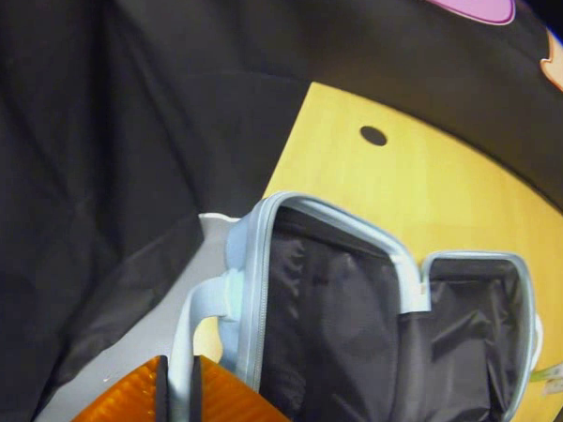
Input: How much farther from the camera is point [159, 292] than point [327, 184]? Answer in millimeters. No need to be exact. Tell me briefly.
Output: Something like 467 millimeters.
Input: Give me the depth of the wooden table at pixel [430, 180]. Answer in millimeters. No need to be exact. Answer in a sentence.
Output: It's about 521 millimeters away.
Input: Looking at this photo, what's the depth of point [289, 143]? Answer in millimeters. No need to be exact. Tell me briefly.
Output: 508 millimeters from the camera.
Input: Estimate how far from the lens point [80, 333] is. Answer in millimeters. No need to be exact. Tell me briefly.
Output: Estimated at 728 millimeters.
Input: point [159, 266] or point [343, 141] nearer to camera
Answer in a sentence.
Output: The closer one is point [343, 141].
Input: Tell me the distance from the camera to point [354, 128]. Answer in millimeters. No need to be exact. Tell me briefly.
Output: Looks like 564 millimeters.
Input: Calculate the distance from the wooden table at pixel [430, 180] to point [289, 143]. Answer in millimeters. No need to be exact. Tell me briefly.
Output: approx 276 millimeters
